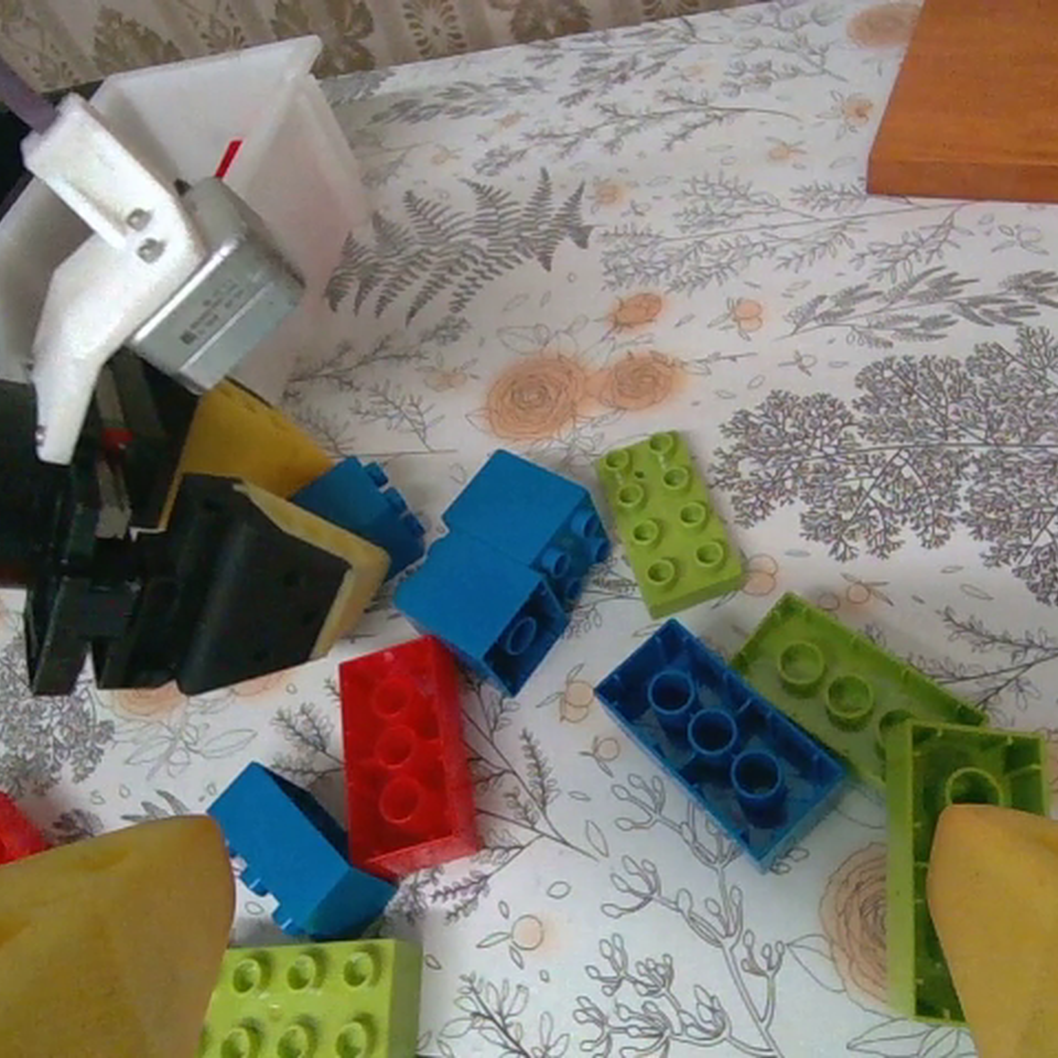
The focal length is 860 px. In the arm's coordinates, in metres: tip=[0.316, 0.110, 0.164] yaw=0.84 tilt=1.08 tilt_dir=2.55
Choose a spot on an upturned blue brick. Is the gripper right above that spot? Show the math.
Upturned blue brick: pixel (719, 739)
Spot straight below the gripper: (737, 1014)
Offset right in the image ≈ 0.005 m (measured parallel to the ground, though from here the point appears left of the landing spot)
Offset up in the image ≈ 0.066 m
Image right, in the arm's axes = (cos(yaw), sin(yaw)) = (cos(0.84), sin(0.84)) = (0.667, 0.745)
Image up, in the arm's axes = (-sin(yaw), cos(yaw)) = (-0.745, 0.667)
Move = offset right × image right + offset up × image up = 0.005 × (0.667, 0.745) + 0.066 × (-0.745, 0.667) = (-0.046, 0.048) m
New position = tip + move = (0.316, 0.110) + (-0.046, 0.048) = (0.270, 0.158) m
Length of the move = √((-0.046)² + 0.048²) = 0.066 m
Lined up (within 0.02 m)? 0.066 ≥ 0.02, so no
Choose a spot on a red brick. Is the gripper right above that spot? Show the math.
Red brick: pixel (404, 754)
Spot straight below the gripper: (737, 1014)
Offset right in the image ≈ -0.088 m
Offset up in the image ≈ 0.071 m
Image right, in the arm's axes = (cos(yaw), sin(yaw)) = (cos(0.84), sin(0.84)) = (0.667, 0.745)
Image up, in the arm's axes = (-sin(yaw), cos(yaw)) = (-0.745, 0.667)
Move = offset right × image right + offset up × image up = -0.088 × (0.667, 0.745) + 0.071 × (-0.745, 0.667) = (-0.112, -0.018) m
New position = tip + move = (0.316, 0.110) + (-0.112, -0.018) = (0.204, 0.092) m
Length of the move = √((-0.112)² + (-0.018)²) = 0.113 m
Lined up (within 0.02 m)? 0.113 ≥ 0.02, so no
